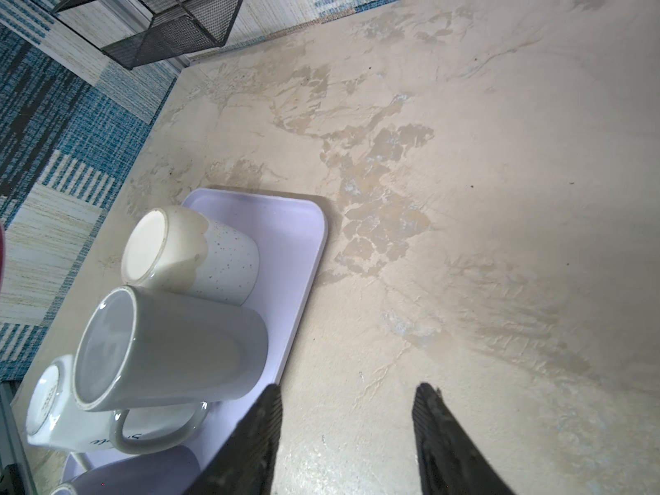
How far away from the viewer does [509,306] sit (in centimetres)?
17.7

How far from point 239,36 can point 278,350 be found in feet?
1.828

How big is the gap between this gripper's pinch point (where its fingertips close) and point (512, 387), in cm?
13.0

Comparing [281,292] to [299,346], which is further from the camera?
[281,292]

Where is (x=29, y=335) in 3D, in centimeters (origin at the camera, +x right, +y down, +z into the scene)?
(-60.8, 16.7, 61.1)

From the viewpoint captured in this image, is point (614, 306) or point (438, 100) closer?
point (614, 306)

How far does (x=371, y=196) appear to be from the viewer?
0.263m

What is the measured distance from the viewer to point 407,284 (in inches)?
8.59

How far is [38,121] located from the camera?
1.826 feet

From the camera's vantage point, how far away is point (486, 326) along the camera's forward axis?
181mm

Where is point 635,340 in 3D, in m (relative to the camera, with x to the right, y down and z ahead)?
(0.166, 0.047, 0.141)

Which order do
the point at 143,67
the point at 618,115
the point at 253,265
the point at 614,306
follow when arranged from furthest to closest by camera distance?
the point at 143,67
the point at 253,265
the point at 618,115
the point at 614,306

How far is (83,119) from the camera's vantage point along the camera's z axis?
602mm

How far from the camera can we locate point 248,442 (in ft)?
0.231

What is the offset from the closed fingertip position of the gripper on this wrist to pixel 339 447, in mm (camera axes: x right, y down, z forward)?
(3, 89, 113)

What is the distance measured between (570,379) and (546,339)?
2.2 cm

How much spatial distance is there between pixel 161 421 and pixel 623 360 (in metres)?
0.327

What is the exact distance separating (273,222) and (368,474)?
23.3 cm

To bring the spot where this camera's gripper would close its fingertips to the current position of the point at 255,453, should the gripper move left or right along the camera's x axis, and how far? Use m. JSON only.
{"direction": "left", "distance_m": 0.024}

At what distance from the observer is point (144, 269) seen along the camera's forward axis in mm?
246

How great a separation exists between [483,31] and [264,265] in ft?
1.004

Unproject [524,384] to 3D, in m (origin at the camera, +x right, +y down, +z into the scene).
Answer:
(0.117, 0.077, 0.161)

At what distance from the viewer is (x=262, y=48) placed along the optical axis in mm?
481

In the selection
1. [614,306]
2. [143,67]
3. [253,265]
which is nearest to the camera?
[614,306]

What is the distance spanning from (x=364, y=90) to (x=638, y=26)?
0.740 feet

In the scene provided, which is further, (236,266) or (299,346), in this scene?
(236,266)

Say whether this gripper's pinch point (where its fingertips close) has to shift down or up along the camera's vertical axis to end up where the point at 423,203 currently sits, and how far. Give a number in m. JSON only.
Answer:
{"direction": "up", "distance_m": 0.084}
